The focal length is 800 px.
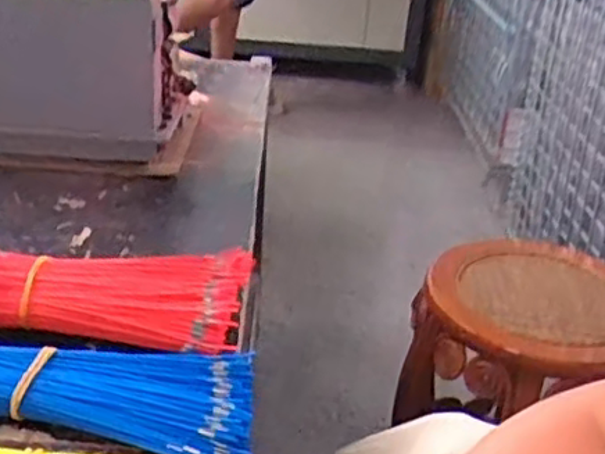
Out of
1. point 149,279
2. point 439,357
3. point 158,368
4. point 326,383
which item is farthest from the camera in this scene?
point 326,383

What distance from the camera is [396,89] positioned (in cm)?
277.4

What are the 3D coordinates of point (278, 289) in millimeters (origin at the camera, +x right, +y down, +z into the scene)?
(-48, 123, 1573)

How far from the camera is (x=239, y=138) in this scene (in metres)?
1.032

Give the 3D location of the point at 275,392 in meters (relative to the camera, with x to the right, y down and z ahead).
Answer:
(-0.052, 0.317, 1.530)

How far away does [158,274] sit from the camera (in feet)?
2.122

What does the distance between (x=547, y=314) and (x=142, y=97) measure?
0.578 m

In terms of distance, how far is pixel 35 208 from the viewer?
0.844 meters

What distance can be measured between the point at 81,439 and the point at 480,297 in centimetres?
64.7

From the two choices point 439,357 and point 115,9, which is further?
point 439,357

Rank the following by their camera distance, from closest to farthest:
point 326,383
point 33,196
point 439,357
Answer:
1. point 33,196
2. point 439,357
3. point 326,383

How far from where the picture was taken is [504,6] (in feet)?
6.634

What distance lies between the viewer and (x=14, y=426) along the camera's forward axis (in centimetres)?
54.2

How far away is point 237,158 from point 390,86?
189.3cm

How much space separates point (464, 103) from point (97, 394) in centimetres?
187.6

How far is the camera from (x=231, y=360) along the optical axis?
0.587m

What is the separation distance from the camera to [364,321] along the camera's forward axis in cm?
167.0

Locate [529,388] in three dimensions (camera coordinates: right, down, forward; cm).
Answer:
(28.3, 20.1, 99.4)

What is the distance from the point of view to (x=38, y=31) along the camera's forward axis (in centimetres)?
87.1

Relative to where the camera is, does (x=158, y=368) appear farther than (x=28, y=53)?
No

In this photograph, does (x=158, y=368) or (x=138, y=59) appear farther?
(x=138, y=59)

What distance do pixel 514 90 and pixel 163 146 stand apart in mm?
1334

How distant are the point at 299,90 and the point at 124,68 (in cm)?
181.9
